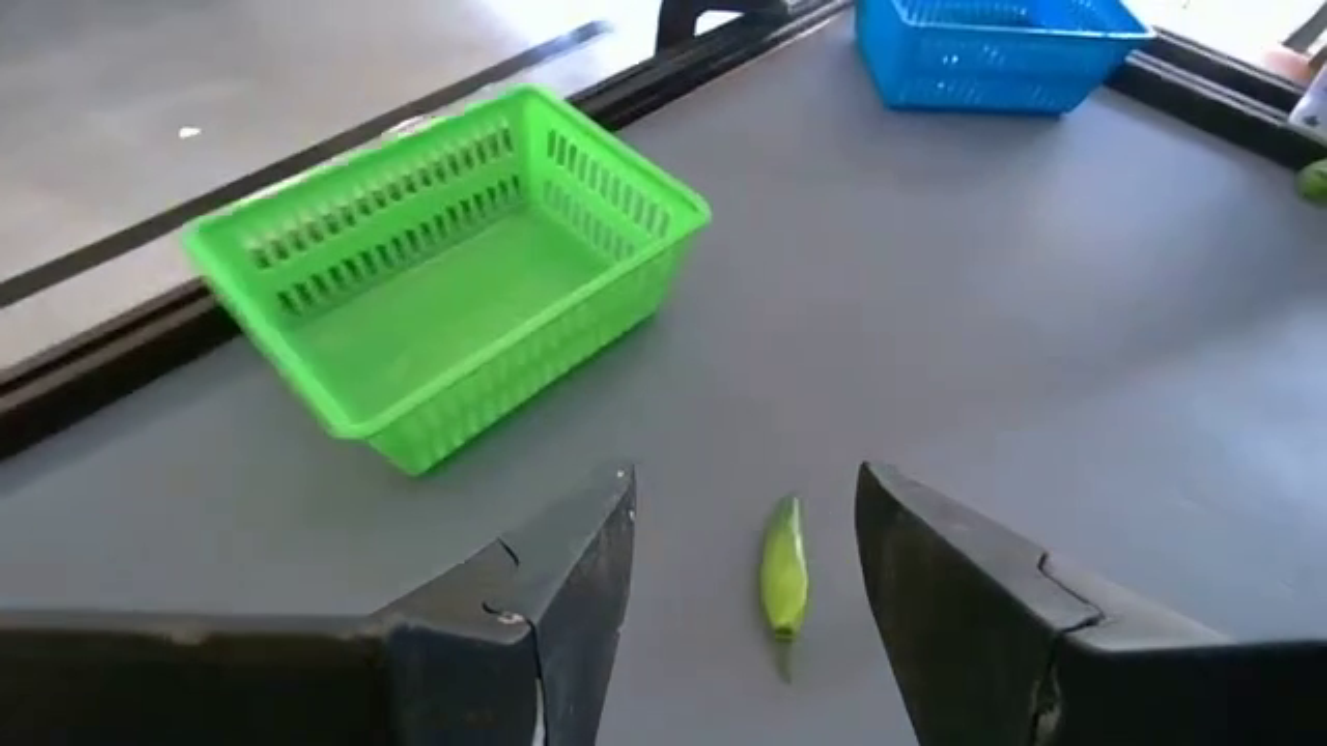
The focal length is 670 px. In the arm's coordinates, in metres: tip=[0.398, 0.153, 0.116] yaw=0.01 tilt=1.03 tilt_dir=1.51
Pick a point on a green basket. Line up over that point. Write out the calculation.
Green basket: at (444, 268)
Going straight down, the gripper lands at: (660, 693)
Error right in the image ~ -0.097 m
Error up in the image ~ 0.171 m
Image right, in the arm's axes = (cos(yaw), sin(yaw)) = (cos(0.01), sin(0.01)) = (1.000, 0.010)
Image up, in the arm's axes = (-sin(yaw), cos(yaw)) = (-0.010, 1.000)
Move = error right * image right + error up * image up = -0.097 * (1.000, 0.010) + 0.171 * (-0.010, 1.000) = (-0.099, 0.170) m
Goal = tip + move = (0.398, 0.153) + (-0.099, 0.170) = (0.299, 0.323) m
Length of the move = sqrt((-0.099)**2 + 0.170**2) = 0.197 m
Lined up before the move (within 0.02 m)? 0.197 >= 0.02, so no
